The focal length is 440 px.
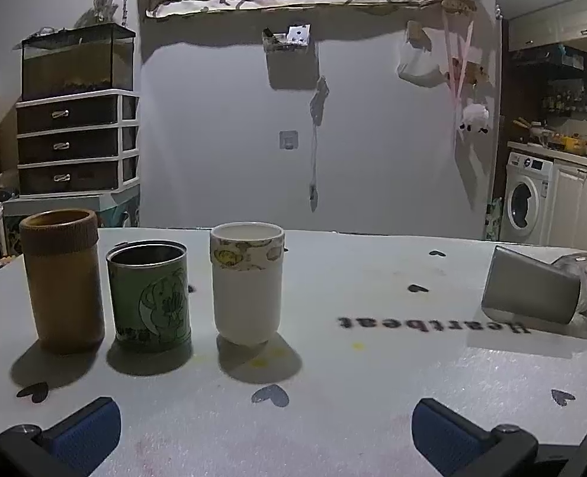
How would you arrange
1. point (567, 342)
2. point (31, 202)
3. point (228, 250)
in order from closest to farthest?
point (228, 250)
point (567, 342)
point (31, 202)

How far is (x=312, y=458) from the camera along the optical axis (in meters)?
0.252

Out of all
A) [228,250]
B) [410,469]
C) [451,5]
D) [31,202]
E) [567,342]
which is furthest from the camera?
[451,5]

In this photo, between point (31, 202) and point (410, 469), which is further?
point (31, 202)

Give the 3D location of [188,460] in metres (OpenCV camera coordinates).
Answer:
(-0.064, 0.136, 0.244)

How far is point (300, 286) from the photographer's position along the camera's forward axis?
1.743 ft

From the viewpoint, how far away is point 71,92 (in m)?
1.087

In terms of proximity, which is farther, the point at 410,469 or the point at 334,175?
the point at 334,175

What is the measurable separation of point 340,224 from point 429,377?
1.044 metres

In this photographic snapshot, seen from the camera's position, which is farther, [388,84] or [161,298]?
[388,84]

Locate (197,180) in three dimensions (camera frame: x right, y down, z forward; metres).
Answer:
(-0.295, -0.184, 1.347)

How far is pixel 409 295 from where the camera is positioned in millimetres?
515

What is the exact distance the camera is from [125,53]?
1170 millimetres

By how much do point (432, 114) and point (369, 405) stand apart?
3.815ft

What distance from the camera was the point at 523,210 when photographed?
287.1 cm

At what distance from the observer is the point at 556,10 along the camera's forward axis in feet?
7.576

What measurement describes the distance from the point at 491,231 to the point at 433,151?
2.285 meters

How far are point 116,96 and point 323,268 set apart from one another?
82.4 centimetres

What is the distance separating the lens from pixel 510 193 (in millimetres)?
3049

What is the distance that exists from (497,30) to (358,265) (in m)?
1.088

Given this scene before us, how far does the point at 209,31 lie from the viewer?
1.219m

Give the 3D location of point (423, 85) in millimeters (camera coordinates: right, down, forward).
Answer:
(398, -475, 1262)

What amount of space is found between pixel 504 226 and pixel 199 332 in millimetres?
3206
